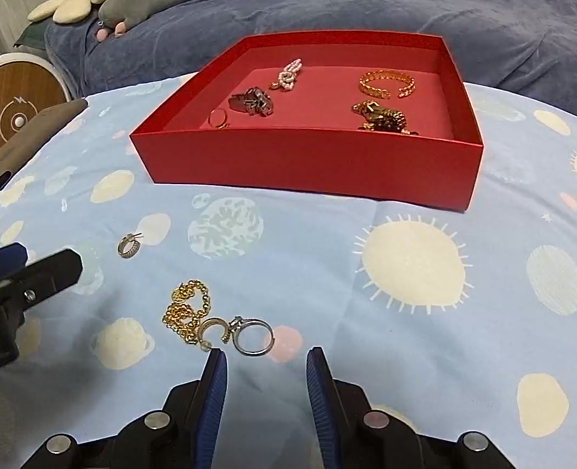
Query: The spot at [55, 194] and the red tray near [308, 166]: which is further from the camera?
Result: the spot at [55, 194]
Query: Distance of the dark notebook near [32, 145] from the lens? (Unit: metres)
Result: 0.385 metres
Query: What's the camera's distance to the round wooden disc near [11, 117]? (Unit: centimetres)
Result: 78.0 centimetres
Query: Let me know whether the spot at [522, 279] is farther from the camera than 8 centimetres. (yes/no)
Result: yes
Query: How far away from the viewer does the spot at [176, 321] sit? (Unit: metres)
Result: 0.170 metres
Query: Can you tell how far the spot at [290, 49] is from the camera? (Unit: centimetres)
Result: 36.8 centimetres
